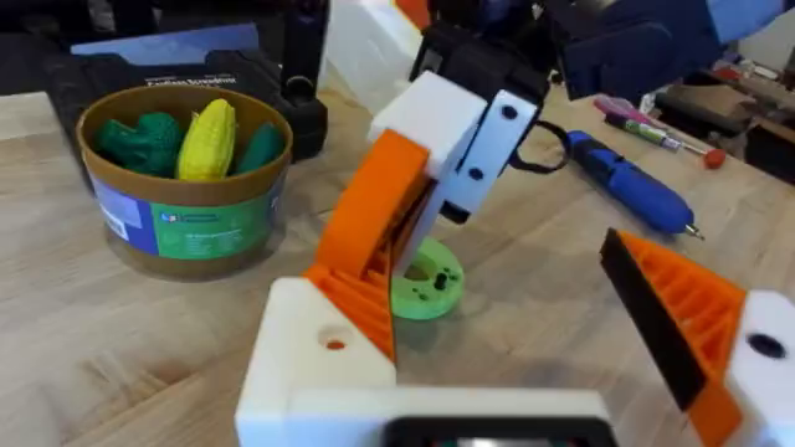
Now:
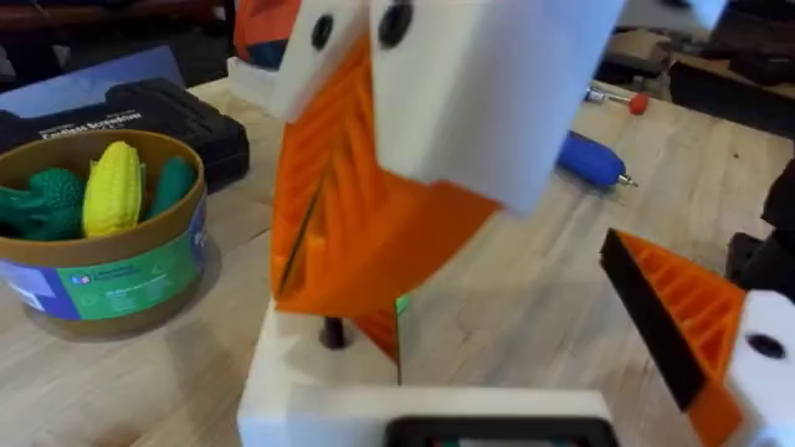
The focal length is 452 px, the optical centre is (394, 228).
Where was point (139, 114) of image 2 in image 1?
[234, 79]
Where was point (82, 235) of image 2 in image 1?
[176, 177]
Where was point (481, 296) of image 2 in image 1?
[528, 314]
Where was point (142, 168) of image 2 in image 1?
[236, 127]
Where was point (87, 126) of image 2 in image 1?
[187, 81]
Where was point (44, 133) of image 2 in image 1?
[149, 81]
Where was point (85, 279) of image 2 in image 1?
[172, 218]
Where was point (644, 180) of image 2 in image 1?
[711, 235]
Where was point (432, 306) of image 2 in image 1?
[479, 313]
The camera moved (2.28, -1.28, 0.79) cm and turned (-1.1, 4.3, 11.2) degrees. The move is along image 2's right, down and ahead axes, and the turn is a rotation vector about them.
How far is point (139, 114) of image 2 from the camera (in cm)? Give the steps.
In image 1: (234, 79)
Lens distortion: small
Corrected for the turn = (234, 79) rotated by (1.1, -4.3, -11.2) degrees = (166, 103)
Parallax in x = 166 − 139 = 27 px
Pixels from centre = 166 − 394 = -228 px
Depth = (focal length × move right − pixels from centre × move ahead) / parallax = (452 × 2.28 − (-228) × 0.79) / 27 = (1030.56 − (-180.12)) / 27 = 1210.68 / 27 = 44.8 cm
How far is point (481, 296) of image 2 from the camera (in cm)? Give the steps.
In image 1: (528, 314)
Lens distortion: small
Corrected for the turn = (528, 314) rotated by (1.1, -4.3, -11.2) degrees = (505, 280)
Parallax in x = 505 − 481 = 24 px
Pixels from centre = 505 − 394 = 111 px
Depth = (focal length × move right − pixels from centre × move ahead) / parallax = (452 × 2.28 − 111 × 0.79) / 24 = (1030.56 − 87.69) / 24 = 942.87 / 24 = 39.3 cm
